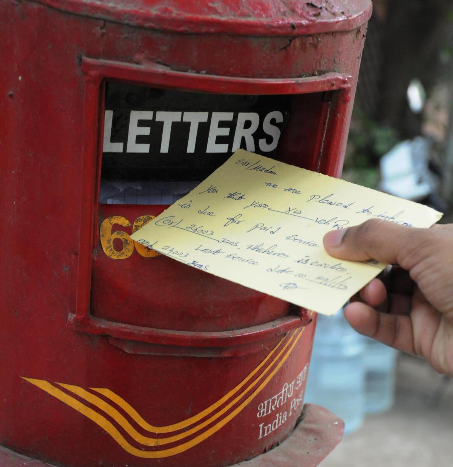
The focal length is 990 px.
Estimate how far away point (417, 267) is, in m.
0.511
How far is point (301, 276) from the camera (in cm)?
50.1
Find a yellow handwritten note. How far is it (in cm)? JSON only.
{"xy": [276, 228], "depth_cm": 52.4}
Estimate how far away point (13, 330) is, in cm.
56.1
